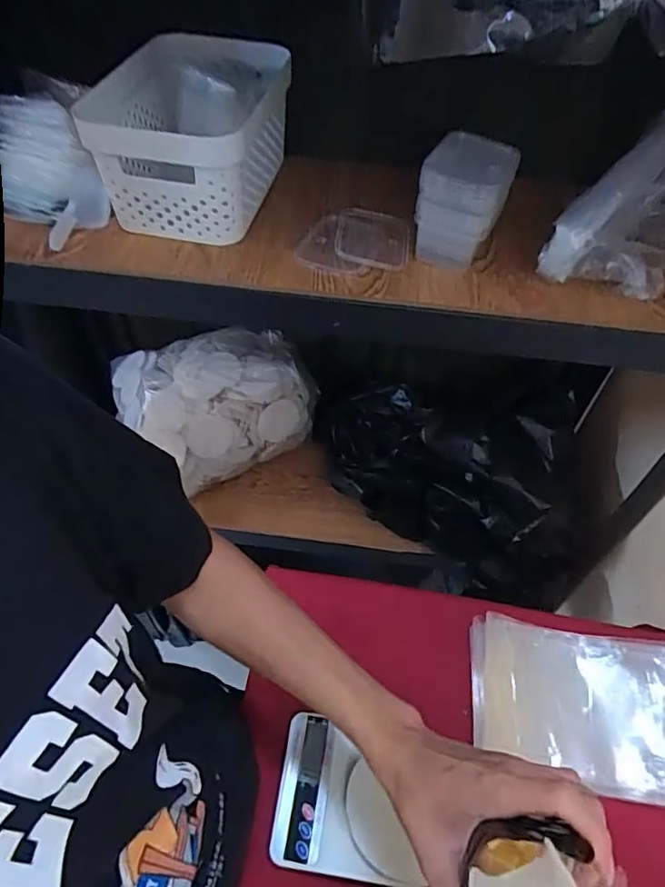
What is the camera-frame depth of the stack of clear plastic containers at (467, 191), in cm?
58.8
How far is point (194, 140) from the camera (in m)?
0.558
